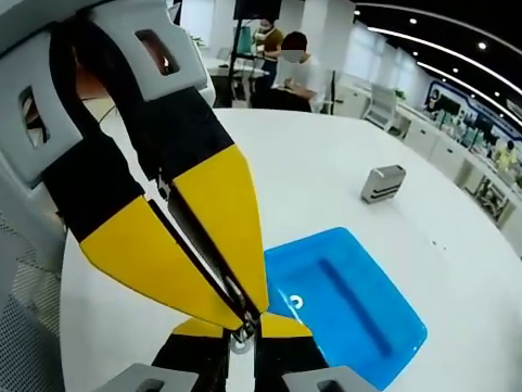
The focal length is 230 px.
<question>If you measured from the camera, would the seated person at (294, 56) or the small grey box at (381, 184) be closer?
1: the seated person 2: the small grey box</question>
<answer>2</answer>
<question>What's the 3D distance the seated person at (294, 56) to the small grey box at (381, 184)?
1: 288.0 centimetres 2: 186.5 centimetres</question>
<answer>2</answer>
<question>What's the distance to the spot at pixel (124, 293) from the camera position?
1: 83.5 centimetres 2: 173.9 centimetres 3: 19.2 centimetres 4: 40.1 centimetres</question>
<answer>3</answer>
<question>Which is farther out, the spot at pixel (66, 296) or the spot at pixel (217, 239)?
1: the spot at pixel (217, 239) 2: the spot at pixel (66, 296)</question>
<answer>2</answer>
